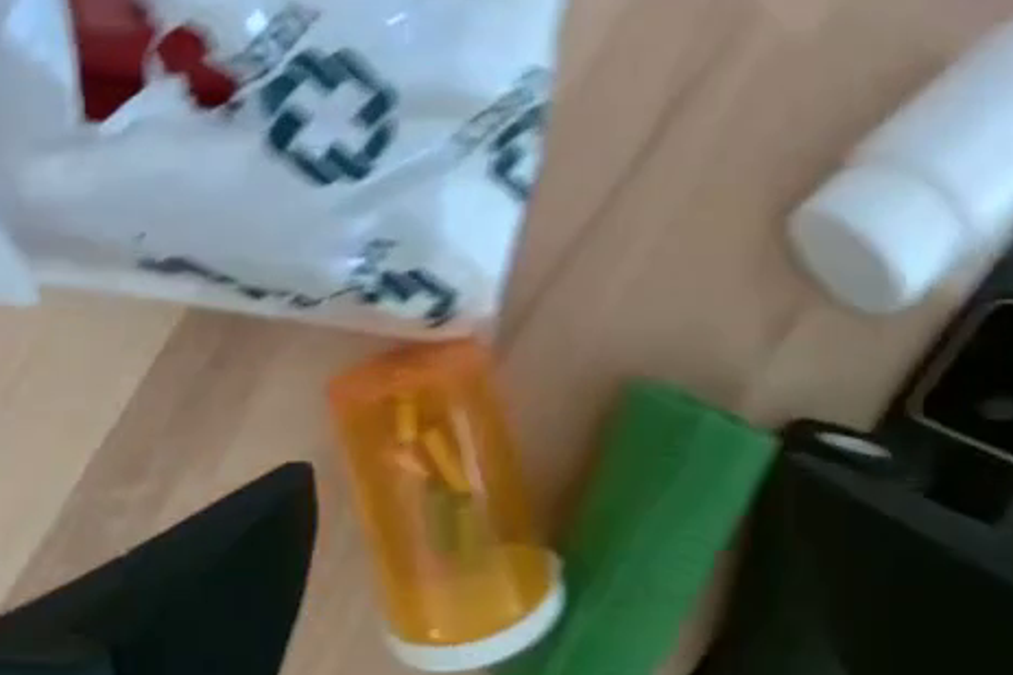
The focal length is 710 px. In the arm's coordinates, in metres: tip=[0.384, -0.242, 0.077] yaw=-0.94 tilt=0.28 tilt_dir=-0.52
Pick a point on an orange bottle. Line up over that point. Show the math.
Orange bottle: at (439, 510)
Where the gripper would land: (458, 383)
Gap right in the image ~ -0.007 m
Gap up in the image ~ -0.026 m
Image right, in the arm's axes = (cos(yaw), sin(yaw)) = (cos(-0.94), sin(-0.94)) = (0.590, -0.808)
Image up, in the arm's axes = (-sin(yaw), cos(yaw)) = (0.808, 0.590)
Move = gap right * image right + gap up * image up = -0.007 * (0.590, -0.808) + (-0.026) * (0.808, 0.590) = (-0.025, -0.010) m
Target = tip + move = (0.384, -0.242) + (-0.025, -0.010) = (0.359, -0.252) m
Length of the move = sqrt((-0.025)**2 + (-0.010)**2) = 0.027 m
Lined up before the move (within 0.02 m)? 0.027 >= 0.02, so no
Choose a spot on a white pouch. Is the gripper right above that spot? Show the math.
White pouch: at (243, 134)
Where the gripper would land: (458, 383)
Gap right in the image ~ -0.043 m
Gap up in the image ~ 0.053 m
Image right, in the arm's axes = (cos(yaw), sin(yaw)) = (cos(-0.94), sin(-0.94)) = (0.590, -0.808)
Image up, in the arm's axes = (-sin(yaw), cos(yaw)) = (0.808, 0.590)
Move = gap right * image right + gap up * image up = -0.043 * (0.590, -0.808) + 0.053 * (0.808, 0.590) = (0.017, 0.066) m
Target = tip + move = (0.384, -0.242) + (0.017, 0.066) = (0.401, -0.176) m
Length of the move = sqrt(0.017**2 + 0.066**2) = 0.068 m
Lined up (within 0.02 m)? 0.068 >= 0.02, so no
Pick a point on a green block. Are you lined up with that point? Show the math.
Green block: at (632, 558)
Where the gripper would land: (458, 383)
Gap right in the image ~ 0.041 m
Gap up in the image ~ -0.045 m
Image right, in the arm's axes = (cos(yaw), sin(yaw)) = (cos(-0.94), sin(-0.94)) = (0.590, -0.808)
Image up, in the arm's axes = (-sin(yaw), cos(yaw)) = (0.808, 0.590)
Move = gap right * image right + gap up * image up = 0.041 * (0.590, -0.808) + (-0.045) * (0.808, 0.590) = (-0.012, -0.060) m
Target = tip + move = (0.384, -0.242) + (-0.012, -0.060) = (0.372, -0.302) m
Length of the move = sqrt((-0.012)**2 + (-0.060)**2) = 0.061 m
Lined up (within 0.02 m)? 0.061 >= 0.02, so no
